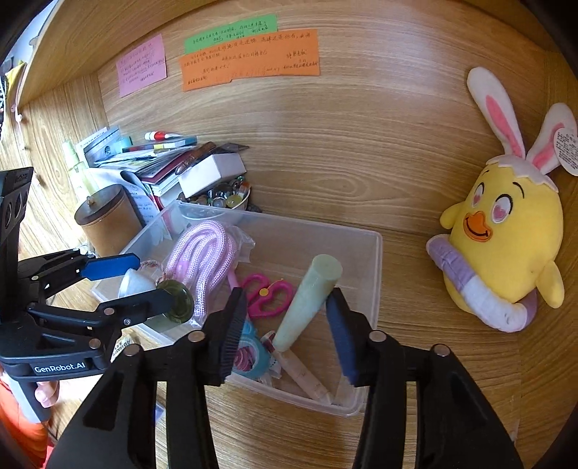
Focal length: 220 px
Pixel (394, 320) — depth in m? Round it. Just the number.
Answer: 0.21
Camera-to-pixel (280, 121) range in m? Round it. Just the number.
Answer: 0.27
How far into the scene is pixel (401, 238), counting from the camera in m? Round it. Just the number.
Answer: 0.30
